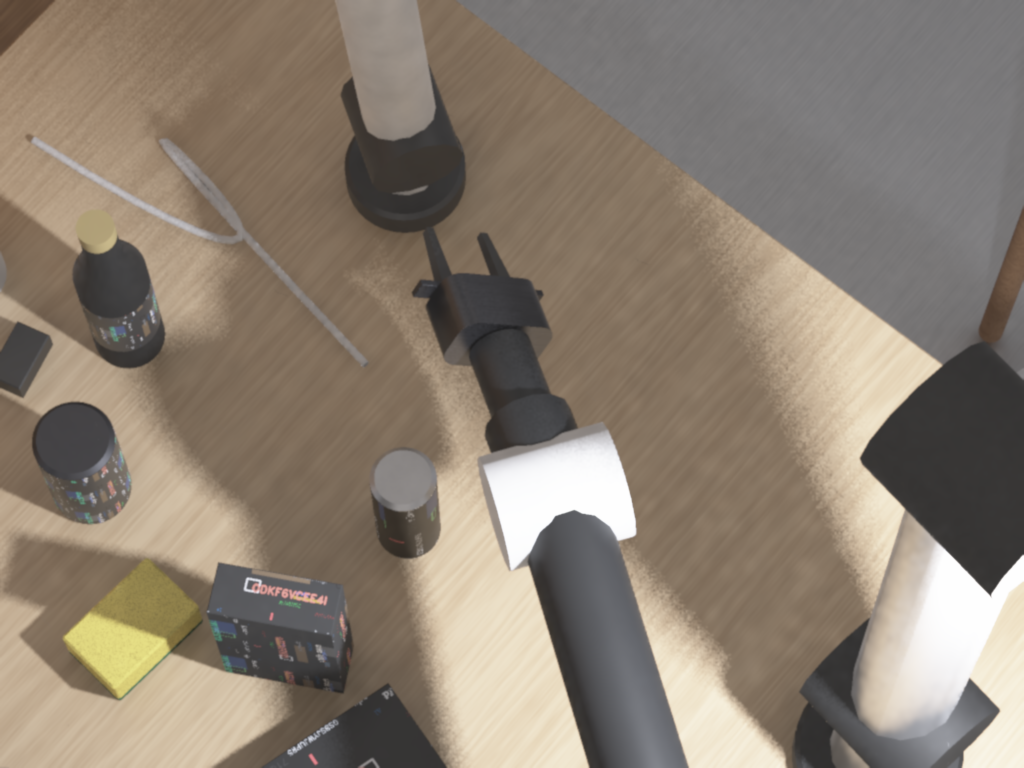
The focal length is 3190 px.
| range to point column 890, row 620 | 2.1 meters. |
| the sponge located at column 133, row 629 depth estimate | 2.6 meters. |
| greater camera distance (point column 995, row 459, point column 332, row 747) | Point column 332, row 747. |
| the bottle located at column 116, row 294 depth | 2.5 meters. |
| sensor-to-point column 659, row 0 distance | 3.8 meters. |
